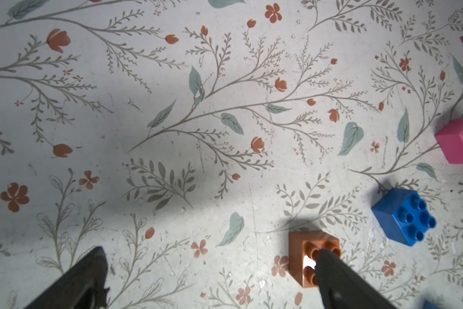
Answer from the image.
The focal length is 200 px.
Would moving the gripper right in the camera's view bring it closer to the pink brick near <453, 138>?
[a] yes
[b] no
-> a
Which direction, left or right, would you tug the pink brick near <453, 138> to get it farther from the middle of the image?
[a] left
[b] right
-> b
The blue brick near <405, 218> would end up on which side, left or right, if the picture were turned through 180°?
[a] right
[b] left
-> b
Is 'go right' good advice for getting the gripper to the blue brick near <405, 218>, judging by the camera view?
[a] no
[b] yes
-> b
